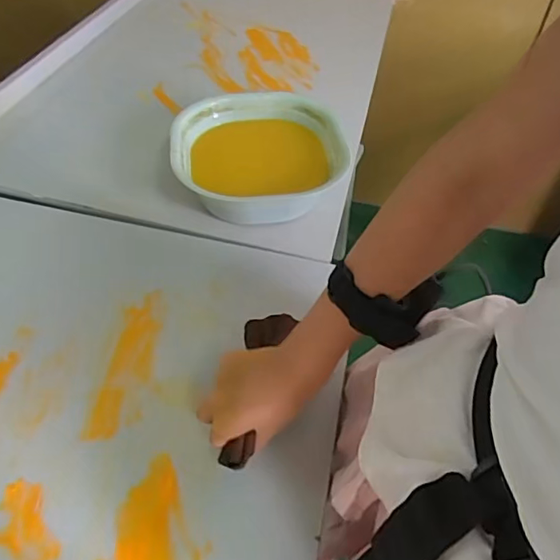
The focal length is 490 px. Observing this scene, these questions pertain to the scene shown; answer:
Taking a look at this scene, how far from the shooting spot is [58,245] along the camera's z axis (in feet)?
2.13

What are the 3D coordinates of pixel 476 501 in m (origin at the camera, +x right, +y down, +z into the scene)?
(0.103, 0.112, 0.286)

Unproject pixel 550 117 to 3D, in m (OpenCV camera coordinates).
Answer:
(0.131, -0.079, 0.232)

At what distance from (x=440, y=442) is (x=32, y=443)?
38.3 centimetres

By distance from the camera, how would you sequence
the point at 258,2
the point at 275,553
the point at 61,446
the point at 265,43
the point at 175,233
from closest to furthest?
the point at 275,553 < the point at 61,446 < the point at 175,233 < the point at 265,43 < the point at 258,2

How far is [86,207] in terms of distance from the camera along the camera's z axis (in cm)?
68.7

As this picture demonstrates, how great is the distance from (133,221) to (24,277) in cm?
15.1

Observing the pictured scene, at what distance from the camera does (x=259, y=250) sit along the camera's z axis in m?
0.65

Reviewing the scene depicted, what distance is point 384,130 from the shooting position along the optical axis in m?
1.41

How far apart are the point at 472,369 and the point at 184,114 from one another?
53.6cm

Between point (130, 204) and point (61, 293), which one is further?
point (130, 204)

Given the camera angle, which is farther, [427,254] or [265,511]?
[265,511]

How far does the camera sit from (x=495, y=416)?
10.75 inches

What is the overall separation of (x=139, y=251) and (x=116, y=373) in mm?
172

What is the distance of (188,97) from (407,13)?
673mm

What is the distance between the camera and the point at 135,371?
0.55 meters

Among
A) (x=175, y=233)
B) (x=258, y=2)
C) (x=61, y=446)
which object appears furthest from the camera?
(x=258, y=2)

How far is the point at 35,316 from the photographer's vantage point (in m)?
0.58

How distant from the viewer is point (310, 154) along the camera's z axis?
28.09 inches

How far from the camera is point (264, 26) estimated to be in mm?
1072

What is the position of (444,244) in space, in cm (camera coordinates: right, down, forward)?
(11.0, -2.6, 33.4)

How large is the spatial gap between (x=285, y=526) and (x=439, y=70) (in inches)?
48.89

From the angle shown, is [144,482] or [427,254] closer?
[427,254]
